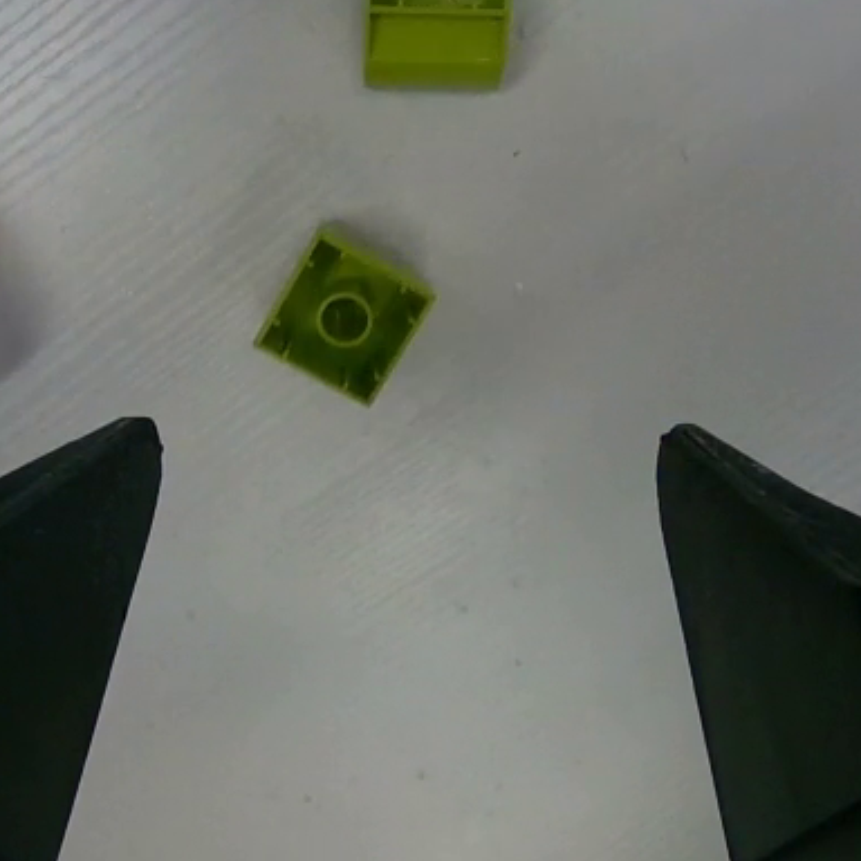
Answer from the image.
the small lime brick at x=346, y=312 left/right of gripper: left
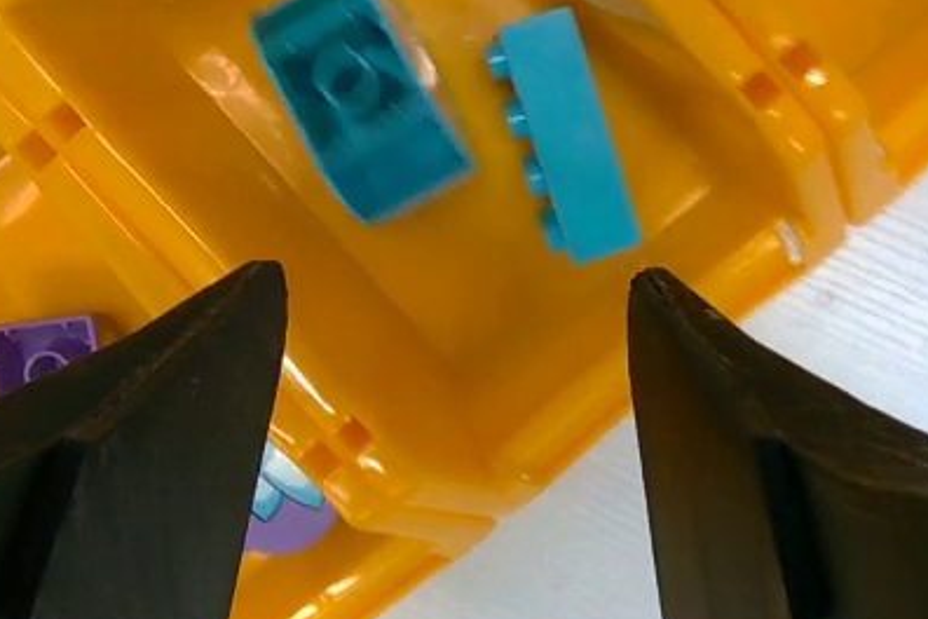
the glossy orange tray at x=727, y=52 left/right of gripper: right
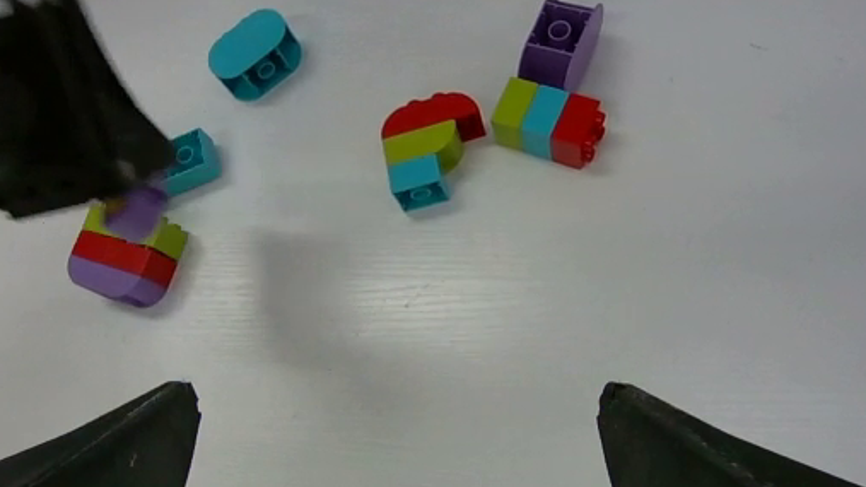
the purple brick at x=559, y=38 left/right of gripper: right
